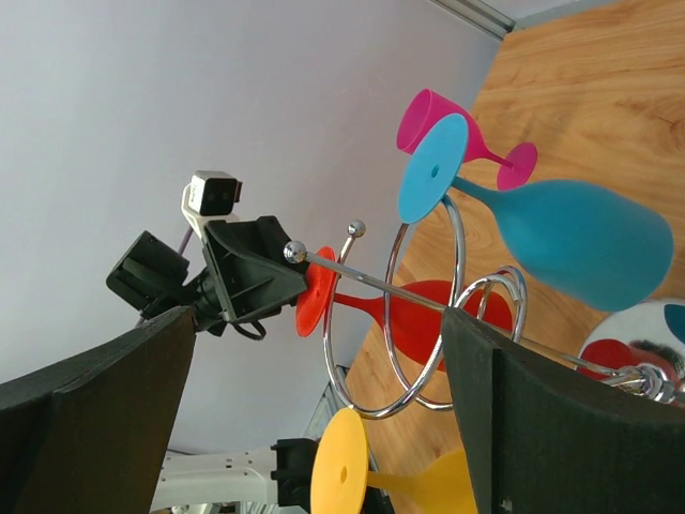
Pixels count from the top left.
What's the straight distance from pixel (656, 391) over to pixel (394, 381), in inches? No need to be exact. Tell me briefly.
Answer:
roughly 17 inches
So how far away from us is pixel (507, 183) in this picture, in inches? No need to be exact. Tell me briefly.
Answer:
Approximately 25 inches.
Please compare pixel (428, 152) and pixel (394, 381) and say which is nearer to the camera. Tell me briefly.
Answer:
Pretty sure it's pixel (428, 152).
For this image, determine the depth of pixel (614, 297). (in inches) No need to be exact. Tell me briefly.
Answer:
Its depth is about 12 inches.
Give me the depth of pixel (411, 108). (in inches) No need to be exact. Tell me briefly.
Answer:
I'd say 24 inches.
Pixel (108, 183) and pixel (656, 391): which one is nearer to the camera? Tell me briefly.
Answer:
It looks like pixel (656, 391) is nearer.
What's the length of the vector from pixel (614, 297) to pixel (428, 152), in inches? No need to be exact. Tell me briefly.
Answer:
Around 6 inches.
